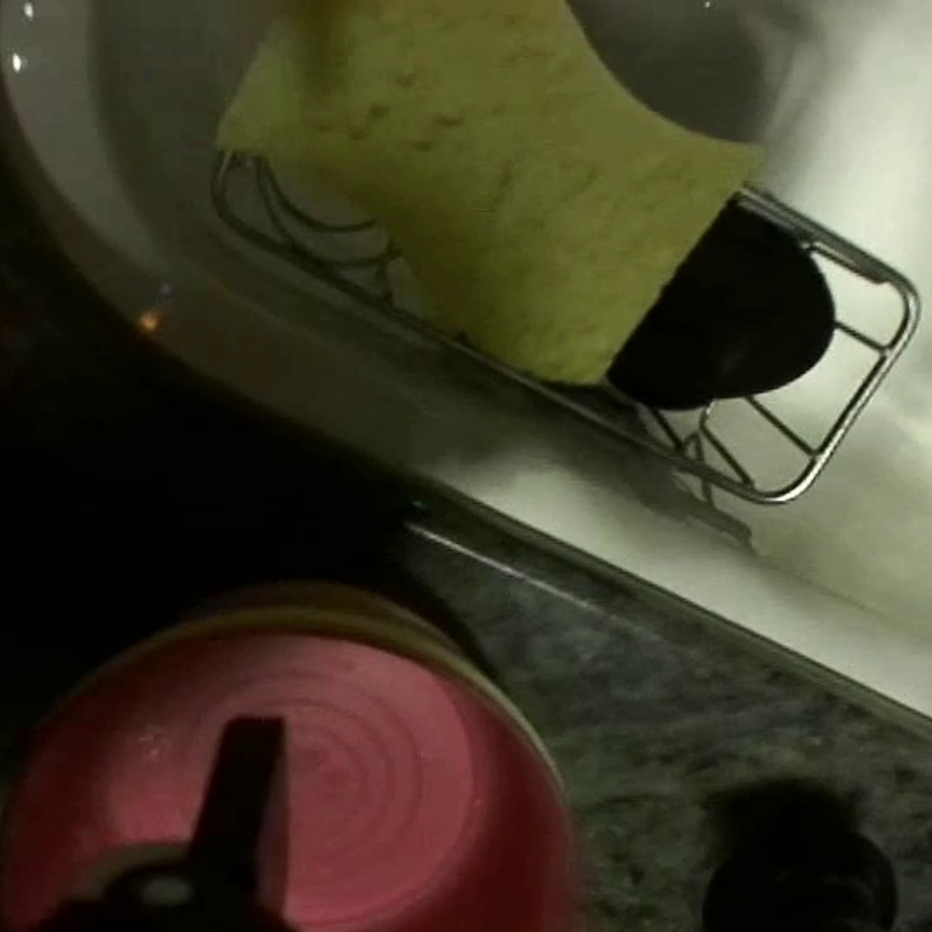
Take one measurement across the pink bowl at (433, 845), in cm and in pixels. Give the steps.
Actual size ≈ 11.1 cm
Edges: (32, 754), (574, 863)
Size in pixels = √((574 - 32)² + (863 - 754)²) = 553 px
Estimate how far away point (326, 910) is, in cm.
31.9
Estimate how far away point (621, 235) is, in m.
0.315
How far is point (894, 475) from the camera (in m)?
0.499
